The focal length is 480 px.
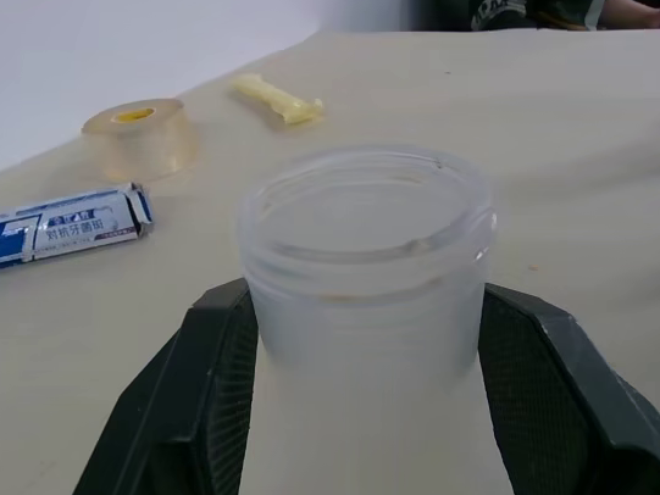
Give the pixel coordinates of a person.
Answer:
[539,3]

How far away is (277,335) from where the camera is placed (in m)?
0.087

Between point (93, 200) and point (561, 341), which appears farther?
point (93, 200)

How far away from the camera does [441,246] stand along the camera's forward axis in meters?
0.077

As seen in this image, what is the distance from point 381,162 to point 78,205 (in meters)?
0.305

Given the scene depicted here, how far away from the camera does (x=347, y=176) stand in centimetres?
10.5

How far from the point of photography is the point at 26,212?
345mm

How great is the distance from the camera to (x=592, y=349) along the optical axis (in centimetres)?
6.7

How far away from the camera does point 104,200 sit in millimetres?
347

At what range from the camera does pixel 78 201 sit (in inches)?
13.73

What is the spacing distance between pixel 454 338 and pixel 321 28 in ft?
3.060

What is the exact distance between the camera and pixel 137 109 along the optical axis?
48.4cm

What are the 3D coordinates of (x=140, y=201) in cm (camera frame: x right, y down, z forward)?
(-13.9, -3.4, 35.4)

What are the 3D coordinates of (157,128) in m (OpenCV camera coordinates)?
(-0.160, -0.111, 0.450)

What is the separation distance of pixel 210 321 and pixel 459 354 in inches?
1.79

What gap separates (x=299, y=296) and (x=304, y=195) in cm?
2.7

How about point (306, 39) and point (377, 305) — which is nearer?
point (377, 305)

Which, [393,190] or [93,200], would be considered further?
[93,200]
